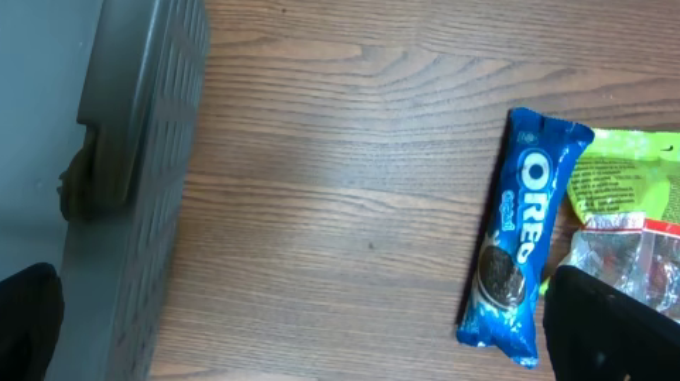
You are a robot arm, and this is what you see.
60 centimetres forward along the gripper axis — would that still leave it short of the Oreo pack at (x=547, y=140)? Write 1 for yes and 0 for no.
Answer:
0
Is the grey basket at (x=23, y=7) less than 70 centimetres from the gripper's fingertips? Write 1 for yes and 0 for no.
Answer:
1
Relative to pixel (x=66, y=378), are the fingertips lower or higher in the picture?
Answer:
higher
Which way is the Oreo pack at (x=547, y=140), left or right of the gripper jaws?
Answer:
right
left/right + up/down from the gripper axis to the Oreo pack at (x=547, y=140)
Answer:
right by 20.0 centimetres / down by 9.7 centimetres
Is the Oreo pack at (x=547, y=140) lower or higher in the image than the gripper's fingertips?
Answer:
higher
